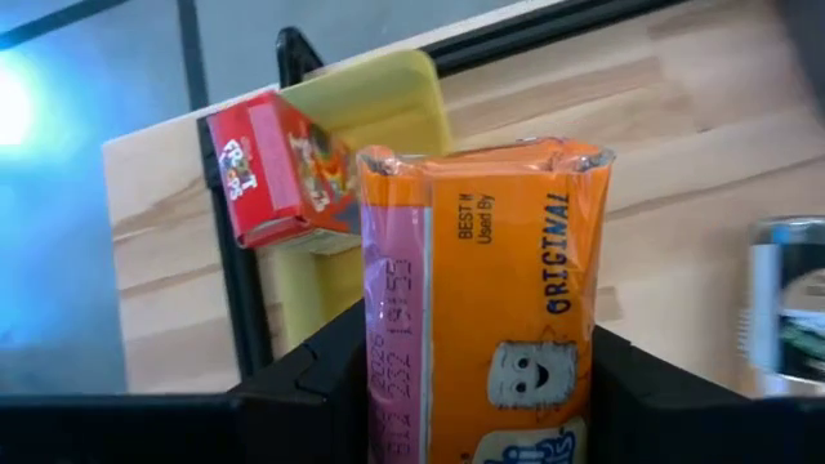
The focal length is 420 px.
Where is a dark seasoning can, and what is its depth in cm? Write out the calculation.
Position in the image: (786, 330)
Edge pixels: (786, 217), (786, 377)
Size in pixels = 377 − 217 = 160 px
Real size ≈ 8.7 cm
Distance = focal length × real size ÷ size in pixels = 420 × 8.7 ÷ 160 = 22.8 cm
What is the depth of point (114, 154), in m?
0.38
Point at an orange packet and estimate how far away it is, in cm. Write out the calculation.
Position in the image: (482, 218)
Edge pixels: (366, 303), (593, 299)
Size in pixels = √((593 − 366)² + (303 − 299)²) = 227 px
Real size ≈ 3.5 cm
Distance = focal length × real size ÷ size in pixels = 420 × 3.5 ÷ 227 = 6.5 cm
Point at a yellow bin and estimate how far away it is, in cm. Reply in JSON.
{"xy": [374, 102], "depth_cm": 31.0}
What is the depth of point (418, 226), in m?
0.06
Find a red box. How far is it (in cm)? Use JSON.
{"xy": [288, 165], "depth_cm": 20.4}
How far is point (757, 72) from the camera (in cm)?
28.4
